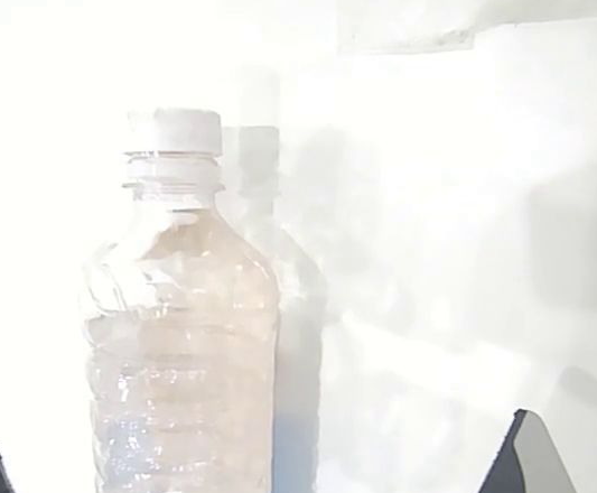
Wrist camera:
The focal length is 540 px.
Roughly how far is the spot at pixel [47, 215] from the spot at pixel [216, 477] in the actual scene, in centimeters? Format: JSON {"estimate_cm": 14.4}
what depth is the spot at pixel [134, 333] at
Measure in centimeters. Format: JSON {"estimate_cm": 15.9}
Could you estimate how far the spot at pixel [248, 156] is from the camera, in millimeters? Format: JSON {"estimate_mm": 195}
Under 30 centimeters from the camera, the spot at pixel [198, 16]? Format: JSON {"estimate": true}
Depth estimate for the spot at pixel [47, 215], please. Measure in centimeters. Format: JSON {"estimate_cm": 23.7}
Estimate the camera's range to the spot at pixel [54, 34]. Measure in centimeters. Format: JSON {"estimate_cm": 22.4}
